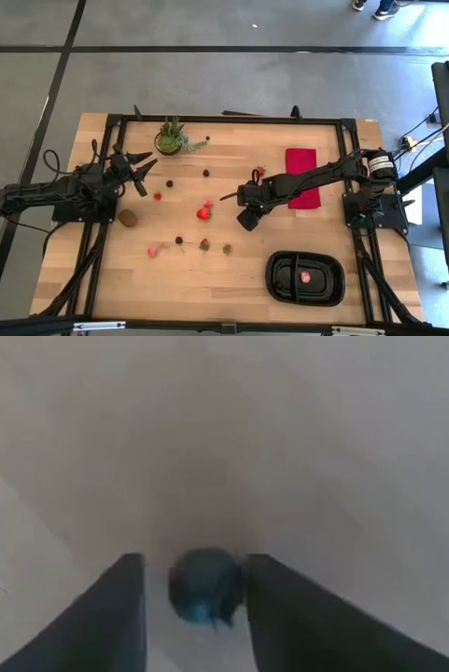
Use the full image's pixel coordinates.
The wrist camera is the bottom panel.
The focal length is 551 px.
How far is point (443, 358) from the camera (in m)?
0.10
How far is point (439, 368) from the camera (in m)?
0.10
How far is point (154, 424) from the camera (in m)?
0.10
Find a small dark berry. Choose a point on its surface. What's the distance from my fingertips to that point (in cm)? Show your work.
Where the fingertips would meet: pixel (204, 584), depth ≈ 10.9 cm
Small dark berry: pixel (204, 586), depth ≈ 10.2 cm
Forward = object depth - fingertip depth = 10.2 - 10.9 = -0.7 cm
Right of the fingertips ≈ -0.1 cm
Down from the fingertips ≈ -0.1 cm
Distance = √(forward² + right² + down²) = √((-0.7)² + (-0.1)² + (-0.1)²) = 0.7 cm
